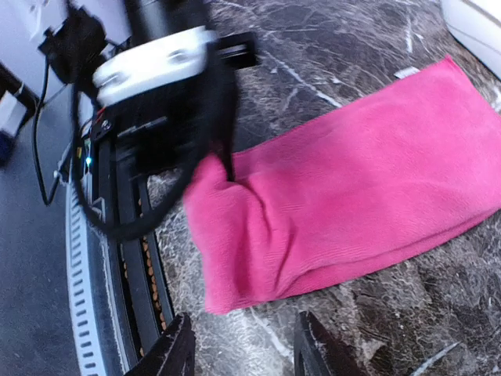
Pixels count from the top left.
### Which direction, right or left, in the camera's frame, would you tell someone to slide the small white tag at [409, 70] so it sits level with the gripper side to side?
left

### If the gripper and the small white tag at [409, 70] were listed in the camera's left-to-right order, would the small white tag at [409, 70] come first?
no

